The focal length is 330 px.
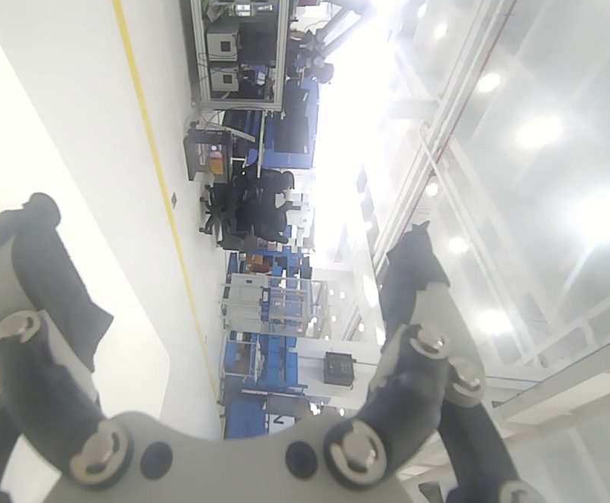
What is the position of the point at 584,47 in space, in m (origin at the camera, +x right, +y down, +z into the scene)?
(3.017, -2.310, 4.270)

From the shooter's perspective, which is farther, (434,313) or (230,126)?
(230,126)

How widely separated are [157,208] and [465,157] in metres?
5.328

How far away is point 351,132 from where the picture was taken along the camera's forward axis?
633.1 cm

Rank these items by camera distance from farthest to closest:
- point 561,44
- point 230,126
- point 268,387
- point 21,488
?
1. point 268,387
2. point 561,44
3. point 230,126
4. point 21,488

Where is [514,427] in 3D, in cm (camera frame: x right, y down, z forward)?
(254.6, 220.0, 519.5)

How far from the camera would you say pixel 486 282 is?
579.6 centimetres

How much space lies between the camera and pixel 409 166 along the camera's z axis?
22.365ft

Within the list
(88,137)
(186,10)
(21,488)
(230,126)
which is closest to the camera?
(21,488)

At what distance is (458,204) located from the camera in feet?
20.227

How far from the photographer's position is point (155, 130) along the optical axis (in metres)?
2.188

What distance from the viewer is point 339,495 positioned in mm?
71

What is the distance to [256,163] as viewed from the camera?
12.030ft

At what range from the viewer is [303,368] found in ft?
19.992

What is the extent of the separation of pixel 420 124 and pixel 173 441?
7.188 metres

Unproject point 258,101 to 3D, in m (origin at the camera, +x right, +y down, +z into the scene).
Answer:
(-0.469, -1.463, 3.119)

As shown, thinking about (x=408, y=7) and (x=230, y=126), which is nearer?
(x=230, y=126)

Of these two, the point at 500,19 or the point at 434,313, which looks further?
the point at 500,19

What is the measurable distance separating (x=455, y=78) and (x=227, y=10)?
4593mm

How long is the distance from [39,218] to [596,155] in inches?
201.16

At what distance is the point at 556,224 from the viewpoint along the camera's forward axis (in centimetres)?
461.1

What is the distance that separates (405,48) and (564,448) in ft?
21.089

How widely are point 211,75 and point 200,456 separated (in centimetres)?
337.4
